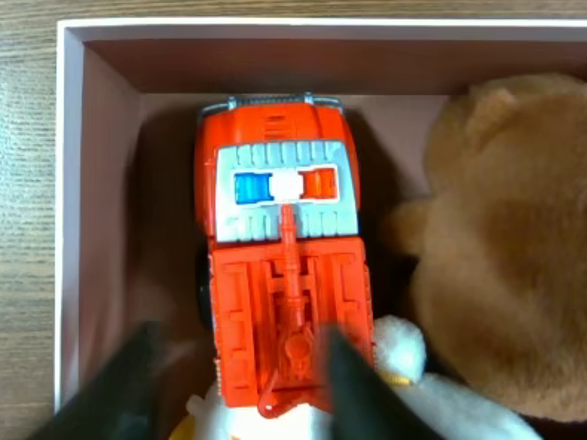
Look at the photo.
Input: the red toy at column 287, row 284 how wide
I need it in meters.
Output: 0.043
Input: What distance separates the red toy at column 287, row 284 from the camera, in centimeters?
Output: 13.1
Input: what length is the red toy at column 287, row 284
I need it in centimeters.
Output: 8.8
